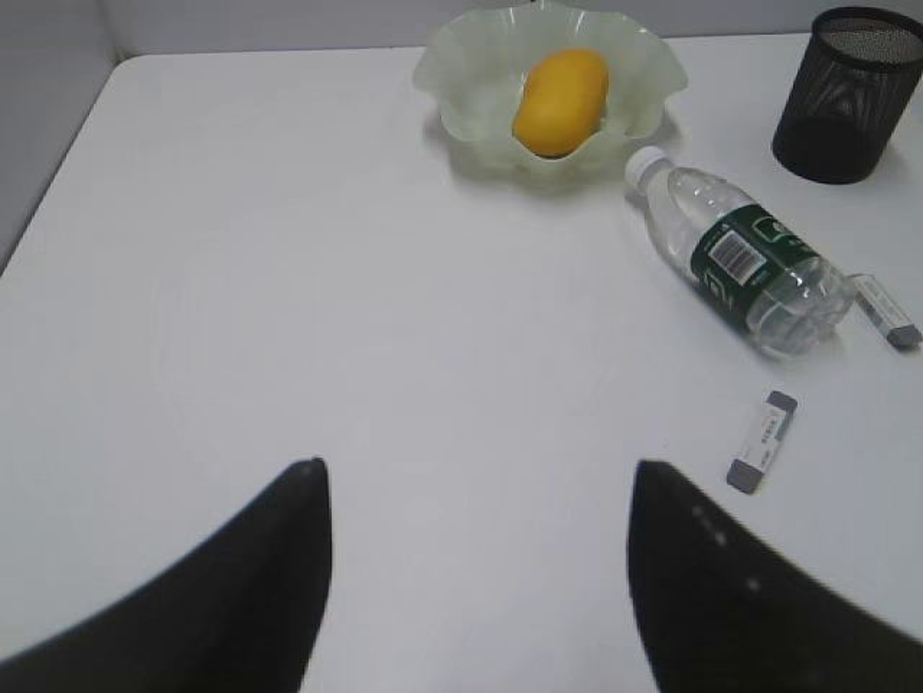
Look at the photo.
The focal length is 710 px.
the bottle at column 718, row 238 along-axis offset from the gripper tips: 32.8 cm
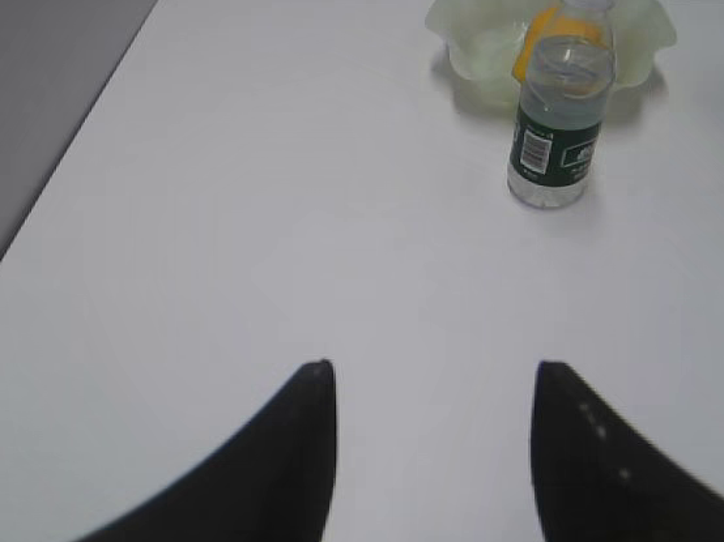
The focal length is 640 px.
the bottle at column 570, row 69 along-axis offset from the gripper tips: 31.0 cm
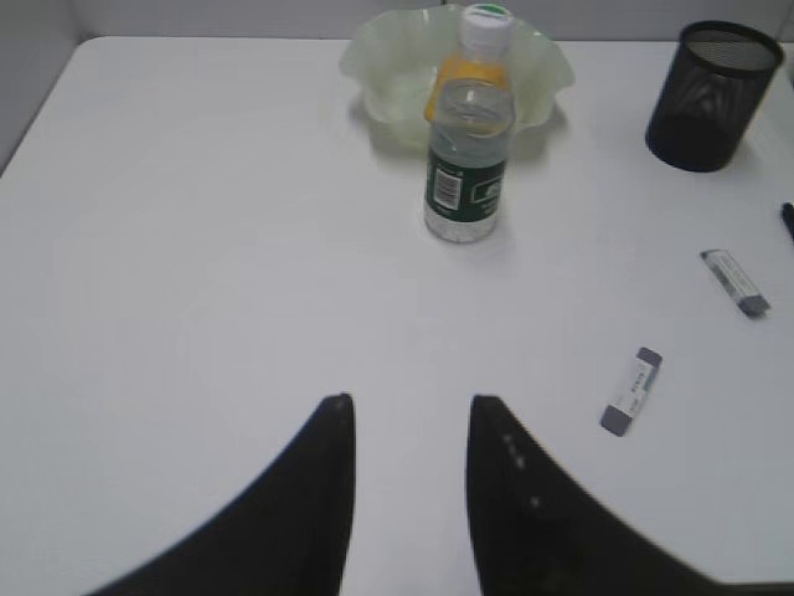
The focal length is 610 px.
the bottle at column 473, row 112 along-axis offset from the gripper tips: 31.1 cm
